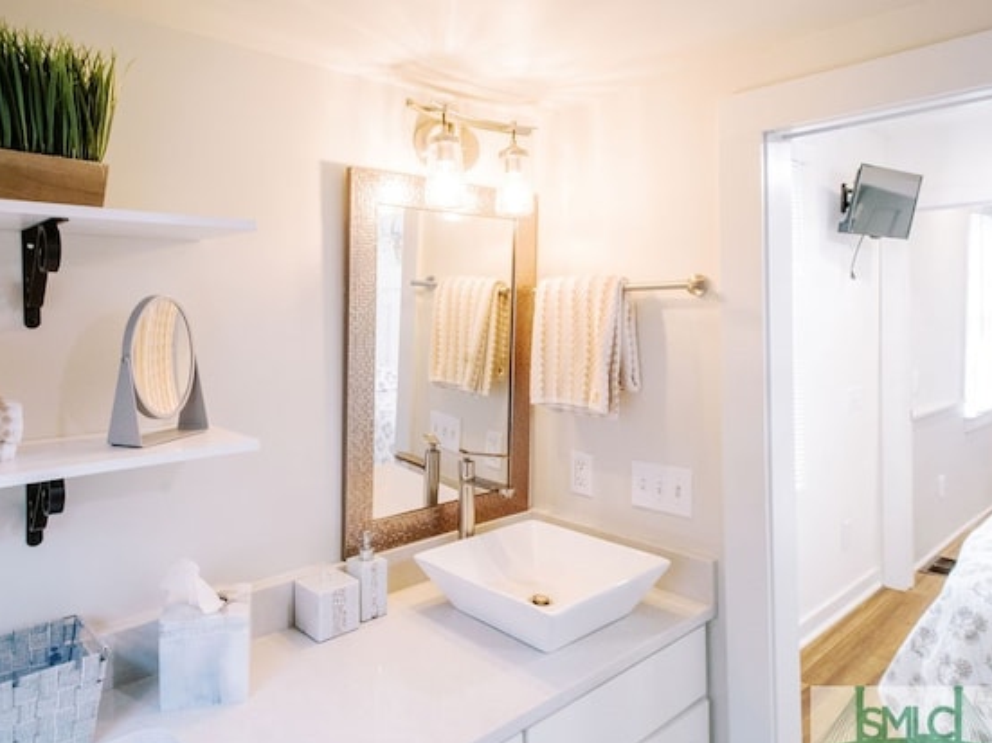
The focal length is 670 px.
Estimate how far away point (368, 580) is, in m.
1.507
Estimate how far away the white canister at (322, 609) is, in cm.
143.6
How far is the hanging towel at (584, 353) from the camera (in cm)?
172.0
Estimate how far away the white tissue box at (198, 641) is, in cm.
116.7
